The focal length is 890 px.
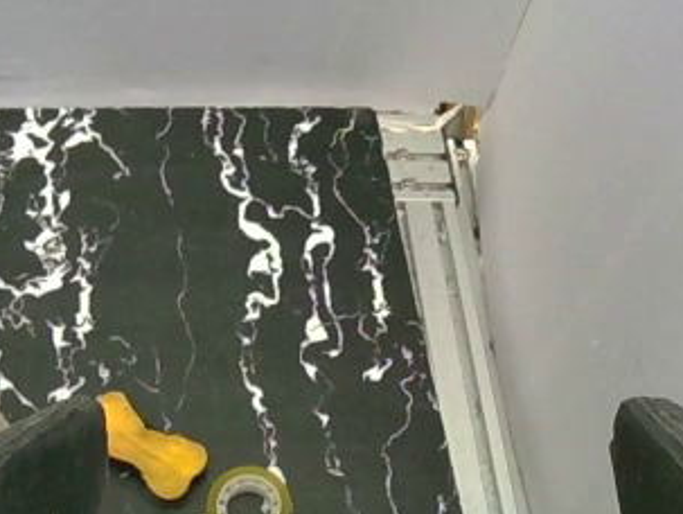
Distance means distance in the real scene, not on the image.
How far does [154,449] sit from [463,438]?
19.3 cm

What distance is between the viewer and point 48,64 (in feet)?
2.103

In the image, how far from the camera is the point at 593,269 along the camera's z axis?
1.591 ft

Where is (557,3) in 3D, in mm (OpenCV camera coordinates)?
(142, -165, 580)

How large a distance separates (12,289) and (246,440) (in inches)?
6.99

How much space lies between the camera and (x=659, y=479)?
122 mm

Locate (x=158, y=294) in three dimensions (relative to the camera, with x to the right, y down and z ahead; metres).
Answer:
(-0.117, 0.025, 0.582)

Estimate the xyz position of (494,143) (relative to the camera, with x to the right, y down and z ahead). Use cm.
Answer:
(11.9, -8.7, 68.3)

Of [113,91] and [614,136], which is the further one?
[113,91]

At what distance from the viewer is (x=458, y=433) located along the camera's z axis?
56.1 cm

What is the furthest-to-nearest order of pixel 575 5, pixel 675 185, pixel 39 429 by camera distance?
pixel 575 5
pixel 675 185
pixel 39 429

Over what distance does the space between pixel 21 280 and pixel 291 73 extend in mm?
247

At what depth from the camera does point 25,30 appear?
61.7 cm

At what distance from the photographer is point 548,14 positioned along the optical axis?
593mm

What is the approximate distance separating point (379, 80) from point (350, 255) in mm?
155

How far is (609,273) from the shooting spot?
465mm

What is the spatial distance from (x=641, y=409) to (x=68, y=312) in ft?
1.588

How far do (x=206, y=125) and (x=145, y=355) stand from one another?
19.4 centimetres

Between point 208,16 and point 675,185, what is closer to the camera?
point 675,185

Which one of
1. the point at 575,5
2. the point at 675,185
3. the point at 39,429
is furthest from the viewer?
the point at 575,5

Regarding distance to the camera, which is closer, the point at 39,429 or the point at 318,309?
the point at 39,429

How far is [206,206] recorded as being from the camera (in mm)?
627

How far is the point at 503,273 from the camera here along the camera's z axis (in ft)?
2.080
